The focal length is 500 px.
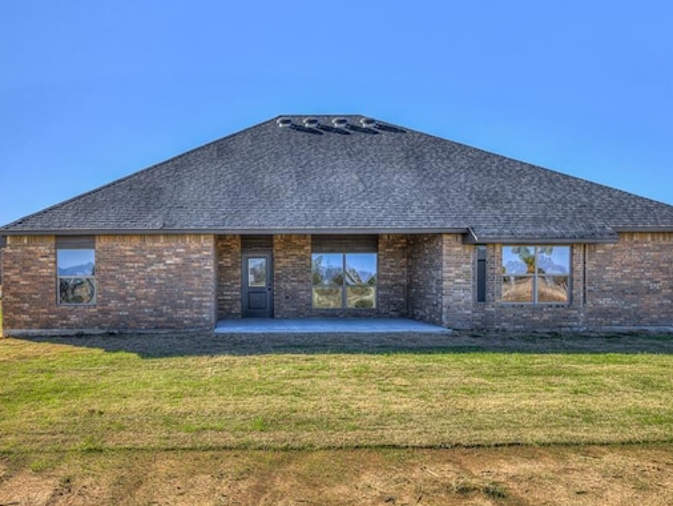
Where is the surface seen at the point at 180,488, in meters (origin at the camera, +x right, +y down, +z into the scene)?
(-1.40, 2.11, 4.63)

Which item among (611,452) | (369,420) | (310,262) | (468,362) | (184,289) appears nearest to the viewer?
(611,452)

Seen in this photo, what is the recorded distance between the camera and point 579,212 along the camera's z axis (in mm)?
14452

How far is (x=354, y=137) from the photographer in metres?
18.8

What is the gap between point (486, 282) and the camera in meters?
13.8

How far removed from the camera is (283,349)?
11045 mm

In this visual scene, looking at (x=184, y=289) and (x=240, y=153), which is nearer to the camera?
(x=184, y=289)

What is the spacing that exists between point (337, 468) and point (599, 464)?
8.61ft

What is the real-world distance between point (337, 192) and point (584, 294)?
305 inches

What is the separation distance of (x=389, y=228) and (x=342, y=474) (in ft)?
31.2

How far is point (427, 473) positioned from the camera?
188 inches

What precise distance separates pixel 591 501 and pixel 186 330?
11.3m

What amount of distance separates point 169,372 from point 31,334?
6872mm

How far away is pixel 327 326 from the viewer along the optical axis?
14.1 metres

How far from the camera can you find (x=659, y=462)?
4.92 metres

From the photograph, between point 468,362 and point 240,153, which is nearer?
point 468,362

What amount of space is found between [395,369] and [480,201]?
760 centimetres

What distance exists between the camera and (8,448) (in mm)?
5726

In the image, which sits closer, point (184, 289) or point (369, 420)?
point (369, 420)

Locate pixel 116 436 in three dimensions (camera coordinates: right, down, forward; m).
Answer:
(-2.53, 2.11, 5.98)

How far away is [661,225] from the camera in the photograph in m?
13.5

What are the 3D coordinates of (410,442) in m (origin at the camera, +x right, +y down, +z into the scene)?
(0.82, 2.09, 5.55)

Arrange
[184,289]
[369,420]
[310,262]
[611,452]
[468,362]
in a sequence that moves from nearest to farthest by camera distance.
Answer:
[611,452], [369,420], [468,362], [184,289], [310,262]
